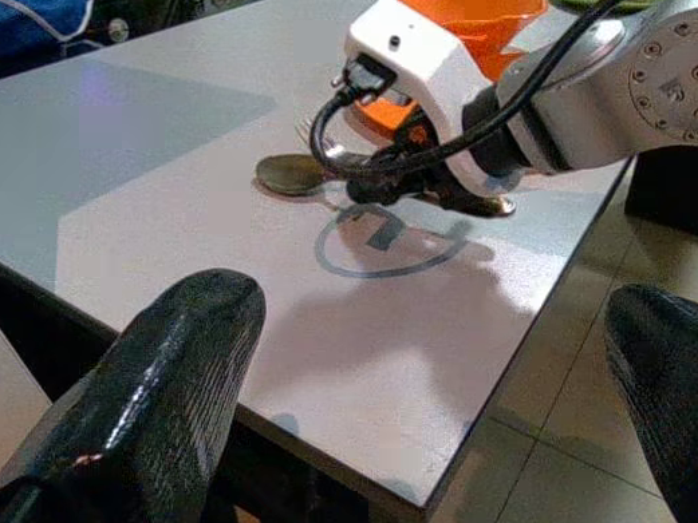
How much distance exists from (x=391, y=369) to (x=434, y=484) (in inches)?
2.29

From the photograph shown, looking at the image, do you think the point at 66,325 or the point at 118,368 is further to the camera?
the point at 66,325

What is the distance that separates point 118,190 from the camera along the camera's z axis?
408 mm

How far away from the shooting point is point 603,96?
8.33 inches

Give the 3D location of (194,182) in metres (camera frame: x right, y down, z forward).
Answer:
(-0.112, -0.058, 0.405)

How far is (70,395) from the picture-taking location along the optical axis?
0.07 m

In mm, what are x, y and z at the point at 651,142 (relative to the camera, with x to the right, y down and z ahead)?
(124, -49, 212)

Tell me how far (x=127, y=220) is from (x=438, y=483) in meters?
0.27

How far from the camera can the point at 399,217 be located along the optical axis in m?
0.34

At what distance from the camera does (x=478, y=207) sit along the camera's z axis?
32.9 centimetres

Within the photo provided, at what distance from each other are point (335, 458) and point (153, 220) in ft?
0.74

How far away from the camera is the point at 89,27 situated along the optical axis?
969 millimetres

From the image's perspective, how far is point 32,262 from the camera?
34.6 cm

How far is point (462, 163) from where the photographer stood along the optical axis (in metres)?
0.27

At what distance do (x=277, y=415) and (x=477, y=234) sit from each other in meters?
0.16

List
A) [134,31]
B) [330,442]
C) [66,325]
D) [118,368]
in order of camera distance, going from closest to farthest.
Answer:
[118,368], [330,442], [66,325], [134,31]

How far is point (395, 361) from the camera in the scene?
253 mm

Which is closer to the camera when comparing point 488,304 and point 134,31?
point 488,304

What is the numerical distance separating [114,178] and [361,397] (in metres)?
0.29

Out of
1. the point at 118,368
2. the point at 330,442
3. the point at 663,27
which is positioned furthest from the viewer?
the point at 330,442

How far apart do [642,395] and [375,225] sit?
26.0 cm

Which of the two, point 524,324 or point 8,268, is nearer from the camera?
point 524,324

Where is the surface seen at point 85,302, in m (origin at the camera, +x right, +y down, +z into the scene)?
(-0.145, 0.023, 0.308)
